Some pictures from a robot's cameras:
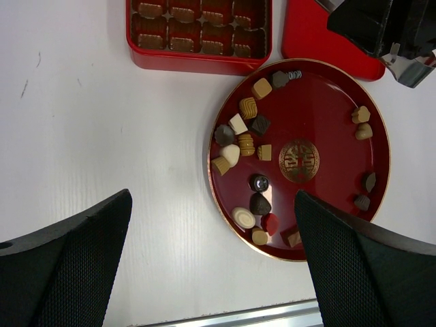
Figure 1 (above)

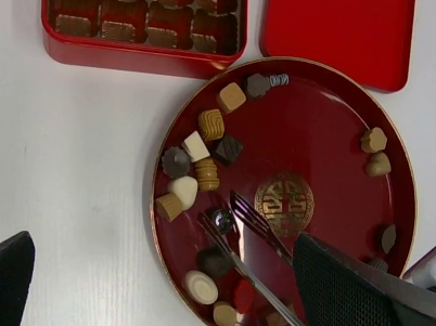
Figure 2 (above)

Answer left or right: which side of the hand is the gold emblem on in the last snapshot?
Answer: right
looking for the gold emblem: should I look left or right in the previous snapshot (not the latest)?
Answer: right
